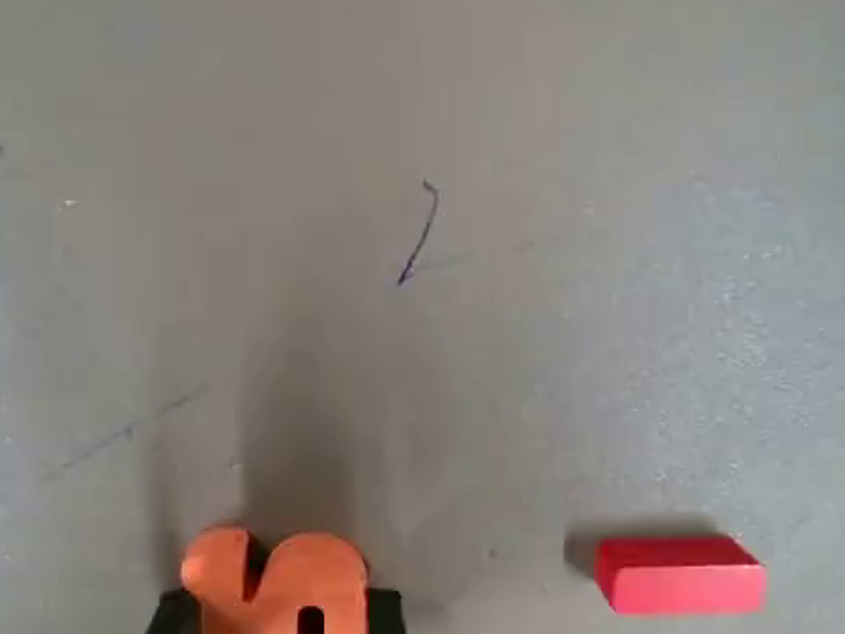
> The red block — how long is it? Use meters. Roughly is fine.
around 0.03 m
